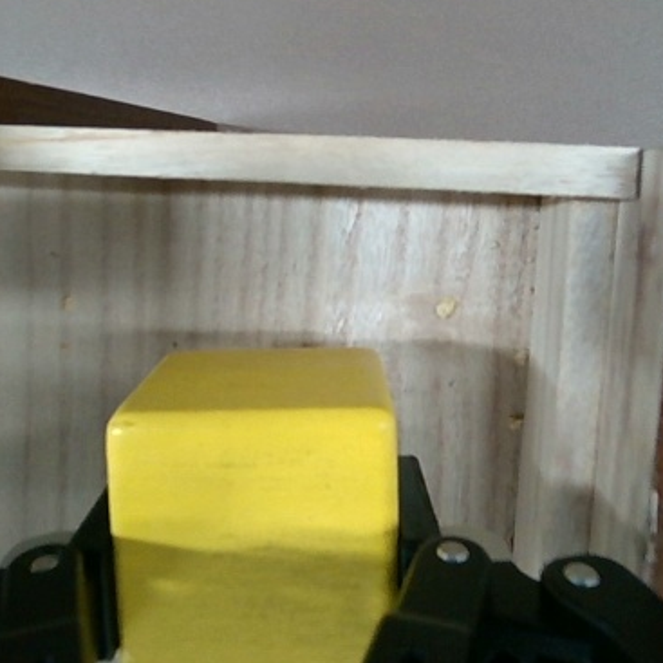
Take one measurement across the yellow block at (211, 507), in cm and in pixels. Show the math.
True span ≈ 5.0 cm
Edges: (109, 507), (398, 507)
Span in pixels = 398 - 109 = 289 px
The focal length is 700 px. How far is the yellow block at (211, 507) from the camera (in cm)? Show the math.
Distance = focal length · true span / span in pixels = 700 · 5.0 / 289 = 12.1 cm
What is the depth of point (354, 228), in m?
0.17
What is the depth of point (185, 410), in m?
0.12
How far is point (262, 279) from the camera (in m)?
0.17
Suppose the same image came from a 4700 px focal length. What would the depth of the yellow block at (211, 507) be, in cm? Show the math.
Distance = focal length · true span / span in pixels = 4700 · 5.0 / 289 = 81.3 cm
